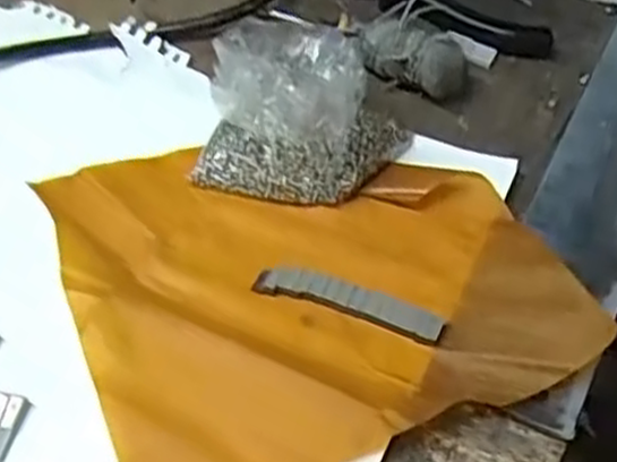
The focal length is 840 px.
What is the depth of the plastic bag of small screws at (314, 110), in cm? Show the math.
Opposite edges: (205, 146), (410, 145)
Actual size ≈ 9.2 cm
Size in the image = √((410 − 205)² + (146 − 145)²) = 205 px
Distance = focal length × actual size / size in the image = 840 × 9.2 / 205 = 37.7 cm
